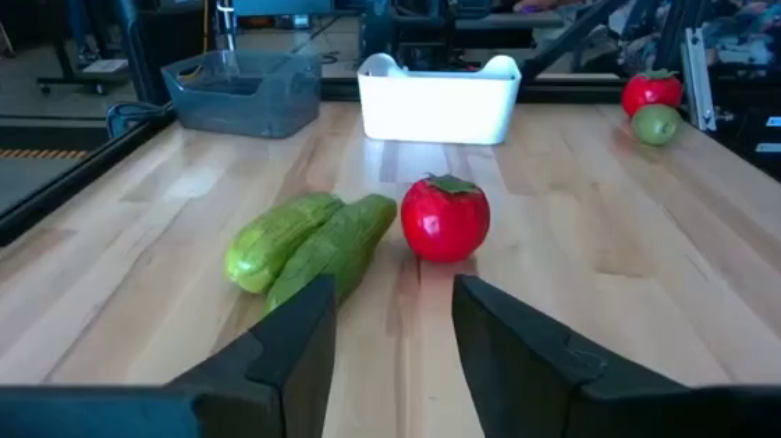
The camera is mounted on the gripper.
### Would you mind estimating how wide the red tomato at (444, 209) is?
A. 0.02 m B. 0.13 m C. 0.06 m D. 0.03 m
C

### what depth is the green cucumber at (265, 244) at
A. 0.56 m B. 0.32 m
B

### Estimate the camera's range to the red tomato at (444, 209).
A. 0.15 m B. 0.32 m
B

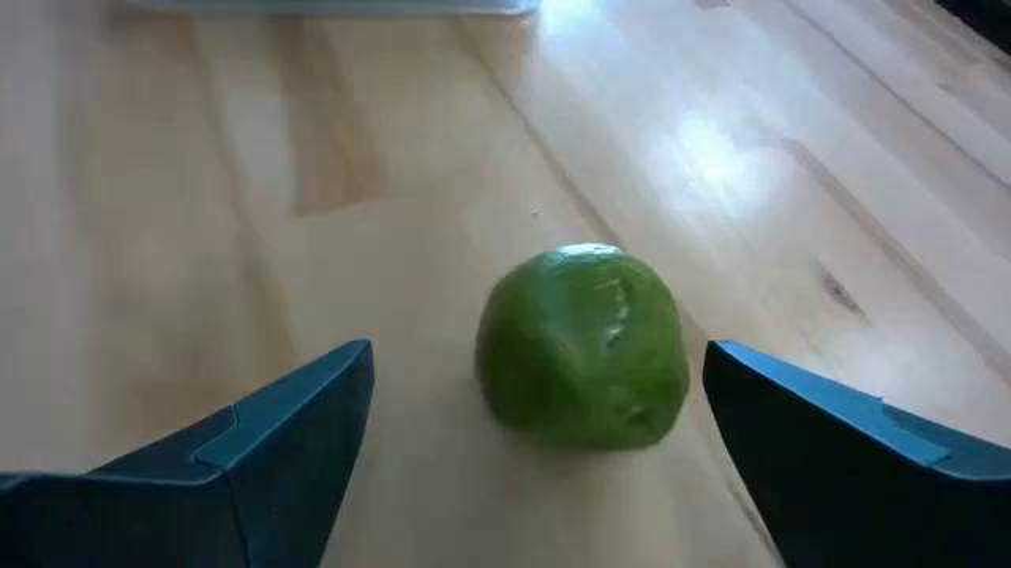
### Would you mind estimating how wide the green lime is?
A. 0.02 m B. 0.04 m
B

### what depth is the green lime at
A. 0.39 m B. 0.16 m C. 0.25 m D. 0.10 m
D

